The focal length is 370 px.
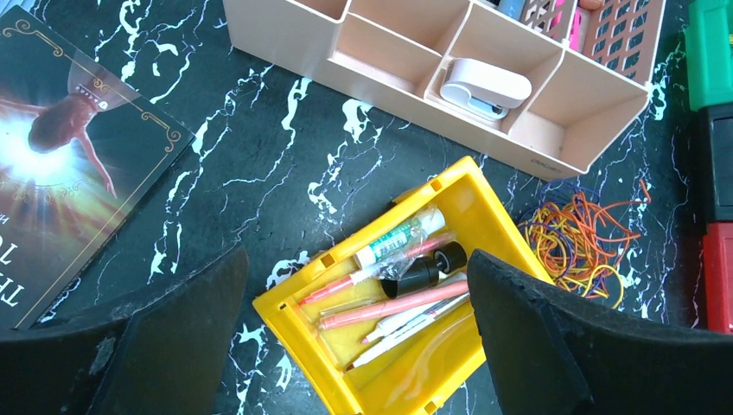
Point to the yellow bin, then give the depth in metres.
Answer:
[406,294], 0.292 metres

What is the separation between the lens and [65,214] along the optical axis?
10.23 inches

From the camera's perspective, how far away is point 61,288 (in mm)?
255

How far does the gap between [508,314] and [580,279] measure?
0.234m

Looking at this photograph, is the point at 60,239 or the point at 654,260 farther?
the point at 654,260

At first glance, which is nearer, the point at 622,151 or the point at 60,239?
the point at 60,239

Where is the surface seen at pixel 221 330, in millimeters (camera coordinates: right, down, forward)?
(-46, 40, 124)

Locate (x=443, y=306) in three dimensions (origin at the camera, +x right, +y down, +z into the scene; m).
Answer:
(0.070, 0.080, 0.313)

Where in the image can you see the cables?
(581, 242)

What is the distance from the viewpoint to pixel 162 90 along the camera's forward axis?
294 millimetres

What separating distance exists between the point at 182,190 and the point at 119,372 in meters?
0.240

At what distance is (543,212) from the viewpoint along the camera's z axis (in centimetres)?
32.5

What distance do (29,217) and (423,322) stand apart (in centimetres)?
29.8

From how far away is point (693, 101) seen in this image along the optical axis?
404 millimetres

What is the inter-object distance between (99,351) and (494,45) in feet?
1.030

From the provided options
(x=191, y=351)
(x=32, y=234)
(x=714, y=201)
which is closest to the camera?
(x=191, y=351)

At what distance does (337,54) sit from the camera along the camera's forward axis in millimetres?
319

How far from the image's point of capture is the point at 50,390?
57mm

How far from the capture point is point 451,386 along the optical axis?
23.7 cm
